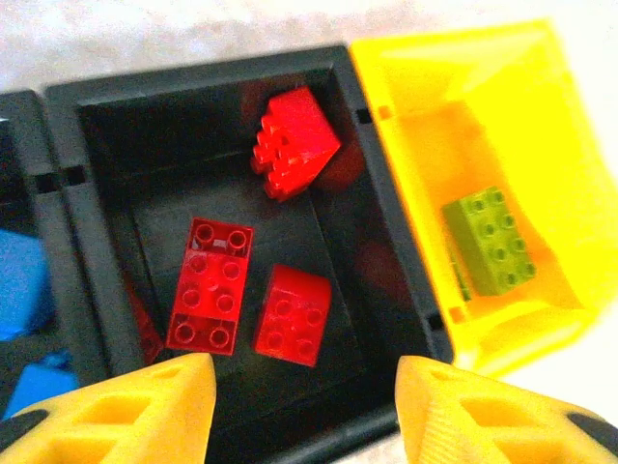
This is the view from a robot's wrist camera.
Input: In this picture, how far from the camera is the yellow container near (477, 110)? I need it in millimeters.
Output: 247 millimeters
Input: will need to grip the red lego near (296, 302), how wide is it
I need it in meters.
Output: 0.032 meters
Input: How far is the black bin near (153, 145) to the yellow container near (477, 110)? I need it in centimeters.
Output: 20.1 centimeters
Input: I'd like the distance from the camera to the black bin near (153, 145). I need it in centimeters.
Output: 17.8 centimeters
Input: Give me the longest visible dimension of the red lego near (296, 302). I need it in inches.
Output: 1.8 inches
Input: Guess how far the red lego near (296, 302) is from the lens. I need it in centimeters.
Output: 19.5 centimeters
